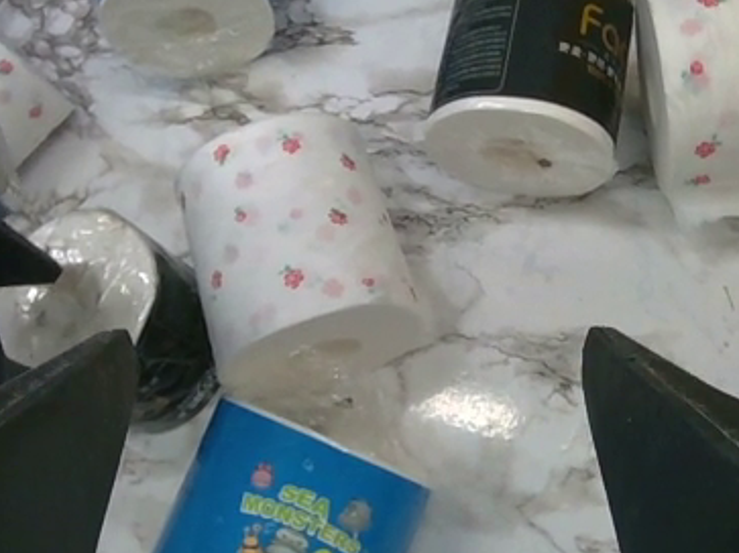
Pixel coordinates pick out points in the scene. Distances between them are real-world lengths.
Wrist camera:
### What distance separates the spot at pixel x=308, y=281 from the spot at pixel x=216, y=295? Round it.
Roughly 5 cm.

### Compute the depth difference, the spot at pixel x=21, y=17 minus the spot at pixel x=210, y=155. Round it.
Roughly 24 cm.

### I want to know how far the spot at pixel x=355, y=354 is from the camera. Round it.
Roughly 42 cm.

